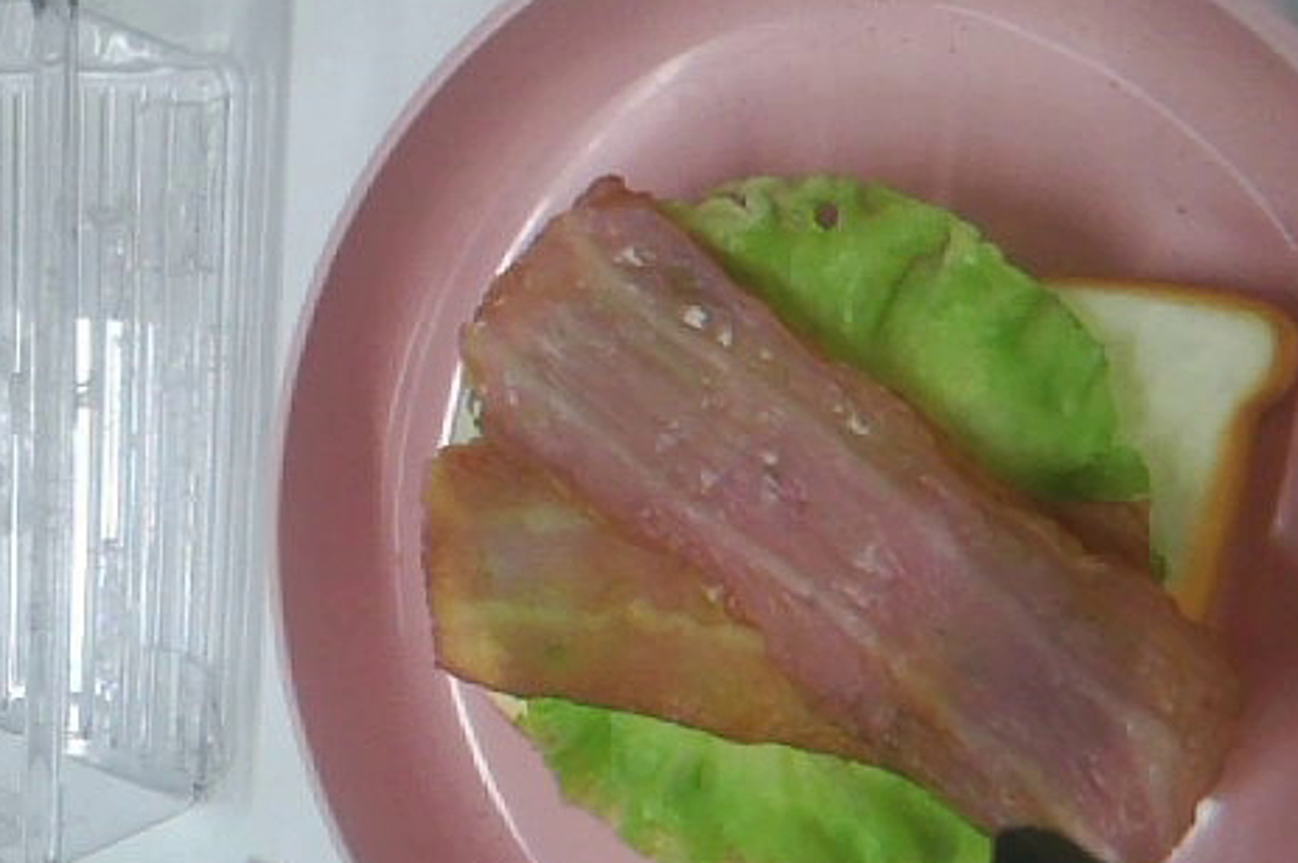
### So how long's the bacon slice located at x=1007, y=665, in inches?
approximately 5.2in

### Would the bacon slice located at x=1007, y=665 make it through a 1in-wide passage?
no

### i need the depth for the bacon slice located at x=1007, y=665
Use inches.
approximately 7.4in

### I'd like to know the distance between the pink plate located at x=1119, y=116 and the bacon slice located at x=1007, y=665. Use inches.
approximately 3.1in

